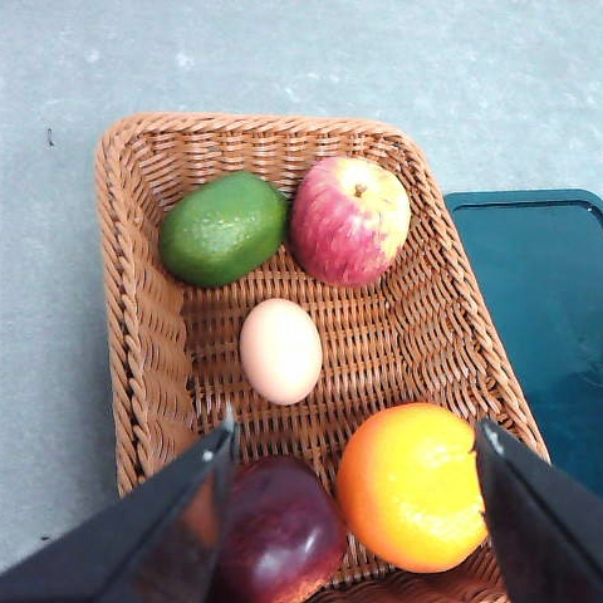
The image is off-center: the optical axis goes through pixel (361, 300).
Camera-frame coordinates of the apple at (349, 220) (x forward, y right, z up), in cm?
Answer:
(31.5, -0.7, 4.4)
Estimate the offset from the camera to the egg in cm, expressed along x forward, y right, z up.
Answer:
(30.0, -4.3, -2.0)
